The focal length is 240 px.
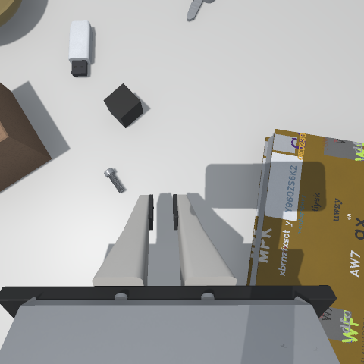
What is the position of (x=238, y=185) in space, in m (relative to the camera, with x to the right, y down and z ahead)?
(0.043, 0.003, 0.190)

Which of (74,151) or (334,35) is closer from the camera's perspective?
(74,151)

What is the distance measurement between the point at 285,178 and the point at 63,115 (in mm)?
179

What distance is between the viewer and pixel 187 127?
19.5 centimetres

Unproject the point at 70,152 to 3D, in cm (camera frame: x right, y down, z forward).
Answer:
(-9.1, -2.4, 18.6)

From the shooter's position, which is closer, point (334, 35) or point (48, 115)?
point (48, 115)

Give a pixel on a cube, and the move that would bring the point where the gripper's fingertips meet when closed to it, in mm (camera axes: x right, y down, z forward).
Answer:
(124,105), offset (-31, -68, 21)

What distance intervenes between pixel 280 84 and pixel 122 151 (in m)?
0.14

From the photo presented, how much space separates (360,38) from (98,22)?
22.3 cm

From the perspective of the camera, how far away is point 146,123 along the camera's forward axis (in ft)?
0.63

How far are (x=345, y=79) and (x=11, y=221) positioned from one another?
291mm

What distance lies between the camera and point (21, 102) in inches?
7.47

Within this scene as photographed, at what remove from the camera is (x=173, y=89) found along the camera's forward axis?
0.653 feet

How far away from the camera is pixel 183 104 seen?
19.8 cm

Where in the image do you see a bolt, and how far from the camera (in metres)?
[113,180], 0.179 metres

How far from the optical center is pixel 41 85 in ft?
0.63

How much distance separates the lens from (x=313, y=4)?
0.22m

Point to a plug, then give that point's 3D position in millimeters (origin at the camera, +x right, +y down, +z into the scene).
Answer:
(80, 47), at (-84, -111, 190)

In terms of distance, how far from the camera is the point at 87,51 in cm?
19.0
